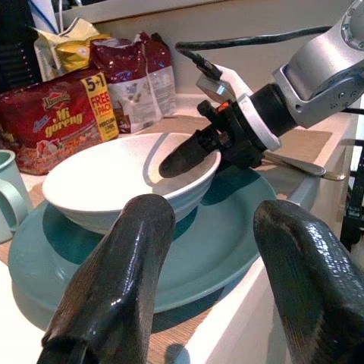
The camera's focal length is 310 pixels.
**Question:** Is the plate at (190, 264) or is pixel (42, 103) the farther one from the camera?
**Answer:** pixel (42, 103)

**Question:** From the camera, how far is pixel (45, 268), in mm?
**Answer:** 235 mm

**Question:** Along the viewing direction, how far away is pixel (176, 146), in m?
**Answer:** 0.334 m

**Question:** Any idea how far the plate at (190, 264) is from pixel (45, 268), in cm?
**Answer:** 11.1 cm

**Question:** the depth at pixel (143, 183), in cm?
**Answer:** 33.9 cm

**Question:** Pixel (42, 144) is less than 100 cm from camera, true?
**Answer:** yes

